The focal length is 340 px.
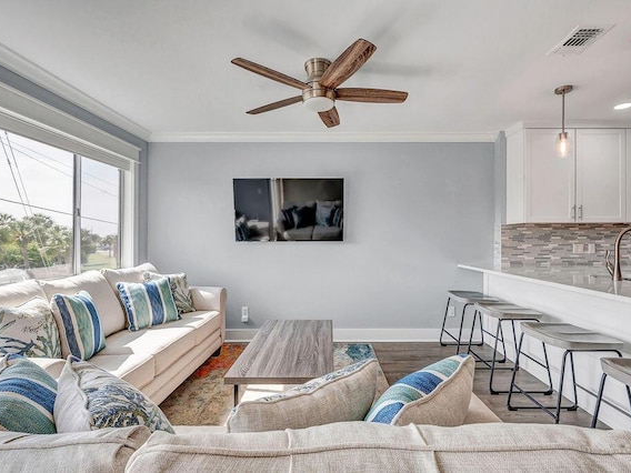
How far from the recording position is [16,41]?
207 cm

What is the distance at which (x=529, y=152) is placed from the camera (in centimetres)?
338

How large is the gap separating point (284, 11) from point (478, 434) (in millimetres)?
1983

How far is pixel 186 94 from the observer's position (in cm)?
280

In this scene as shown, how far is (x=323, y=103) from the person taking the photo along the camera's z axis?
217 centimetres

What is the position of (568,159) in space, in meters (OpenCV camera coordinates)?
(2.54, -0.78, 3.35)

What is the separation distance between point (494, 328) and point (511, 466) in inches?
141

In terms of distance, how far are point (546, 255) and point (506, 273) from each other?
1.14 m

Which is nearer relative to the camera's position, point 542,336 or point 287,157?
point 542,336

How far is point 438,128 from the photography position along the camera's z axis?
361 centimetres

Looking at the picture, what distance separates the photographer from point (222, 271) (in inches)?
152

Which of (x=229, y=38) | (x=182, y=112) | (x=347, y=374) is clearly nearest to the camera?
(x=347, y=374)

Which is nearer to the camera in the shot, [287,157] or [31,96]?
[31,96]

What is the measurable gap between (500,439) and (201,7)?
2116mm

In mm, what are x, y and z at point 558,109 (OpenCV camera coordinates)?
(2210, -1157, 3040)

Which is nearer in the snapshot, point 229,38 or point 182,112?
point 229,38

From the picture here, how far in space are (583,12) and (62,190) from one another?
12.5ft

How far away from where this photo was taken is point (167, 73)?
244cm

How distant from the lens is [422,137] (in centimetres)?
376

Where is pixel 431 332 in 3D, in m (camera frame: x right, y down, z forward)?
(1.31, 1.08, 3.78)

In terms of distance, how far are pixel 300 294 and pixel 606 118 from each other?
11.7ft

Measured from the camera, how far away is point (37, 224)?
8.80ft

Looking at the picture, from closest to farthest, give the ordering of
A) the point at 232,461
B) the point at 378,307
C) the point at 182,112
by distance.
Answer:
the point at 232,461 < the point at 182,112 < the point at 378,307
